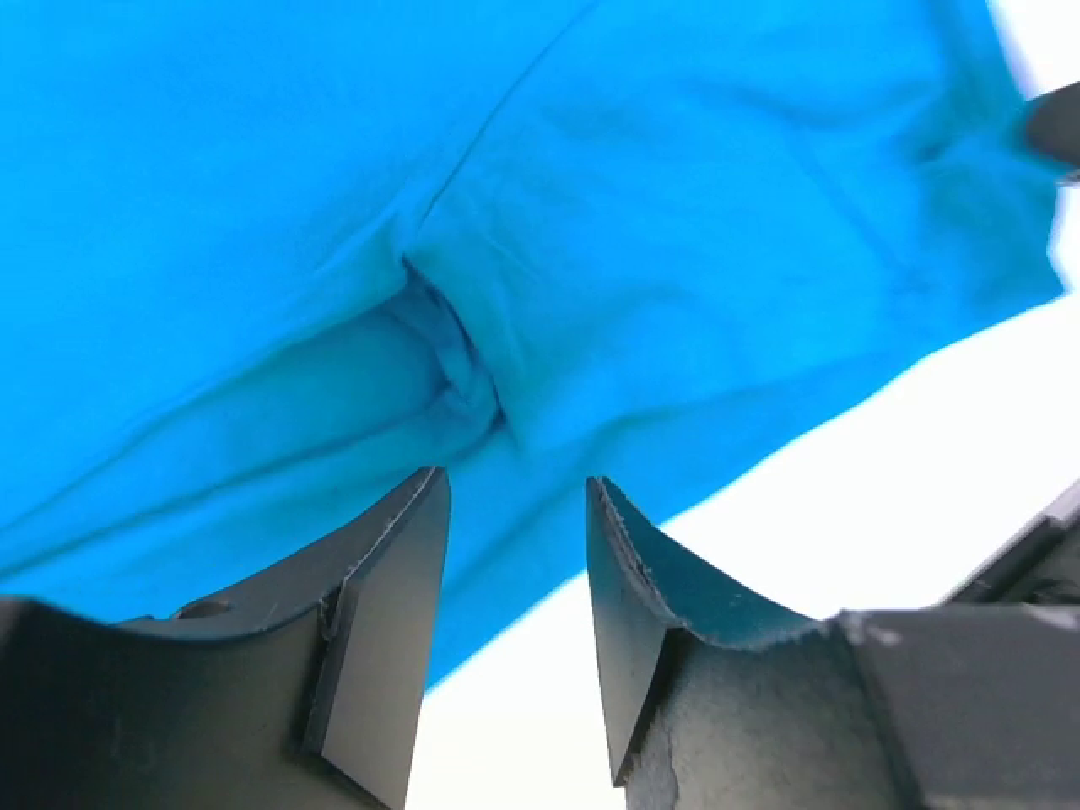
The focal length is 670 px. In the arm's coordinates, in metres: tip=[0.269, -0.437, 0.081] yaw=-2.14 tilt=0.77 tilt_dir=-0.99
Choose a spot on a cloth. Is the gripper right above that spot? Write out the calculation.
Cloth: at (331, 245)
Going straight down, the gripper lands at: (450, 431)
Gap right in the image ~ -0.033 m
Gap up in the image ~ 0.055 m
Image right, in the arm's axes = (cos(yaw), sin(yaw)) = (cos(-2.14), sin(-2.14)) = (-0.539, -0.842)
Image up, in the arm's axes = (-sin(yaw), cos(yaw)) = (0.842, -0.539)
Move = gap right * image right + gap up * image up = -0.033 * (-0.539, -0.842) + 0.055 * (0.842, -0.539) = (0.064, -0.002) m
Goal = tip + move = (0.269, -0.437) + (0.064, -0.002) = (0.333, -0.439) m
Length of the move = sqrt(0.064**2 + (-0.002)**2) = 0.064 m
Lined up (within 0.02 m)? 0.064 >= 0.02, so no
